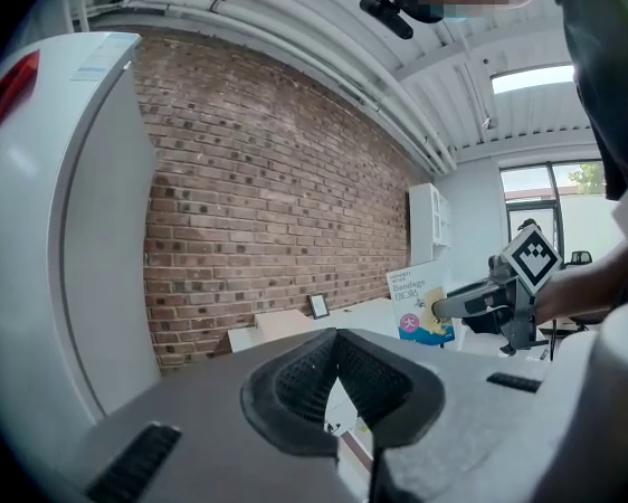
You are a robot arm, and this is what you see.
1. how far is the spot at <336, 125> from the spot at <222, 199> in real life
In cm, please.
Approx. 102.1 centimeters
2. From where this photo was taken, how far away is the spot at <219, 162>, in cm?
Approx. 71.4 centimeters
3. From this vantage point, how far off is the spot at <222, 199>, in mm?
Approx. 739 millimeters
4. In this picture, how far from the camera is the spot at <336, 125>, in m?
Approx. 1.121 meters
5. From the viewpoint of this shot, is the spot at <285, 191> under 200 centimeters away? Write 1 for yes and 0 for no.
1
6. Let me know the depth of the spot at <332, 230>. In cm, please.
Approx. 111.2 centimeters
